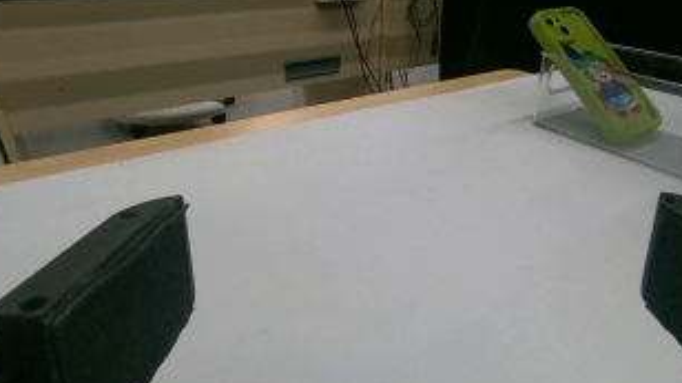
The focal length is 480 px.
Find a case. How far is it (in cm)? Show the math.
Location: (592, 74)
Opposite edges: (551, 10), (641, 136)
Apparent size = √((641 - 551)² + (136 - 10)²) = 155 px
Physical size ≈ 15.2 cm
Distance = focal length · physical size / apparent size = 480 · 15.2 / 155 = 47.1 cm
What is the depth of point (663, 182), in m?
0.38
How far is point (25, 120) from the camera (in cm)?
124.9
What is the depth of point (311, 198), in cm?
35.1
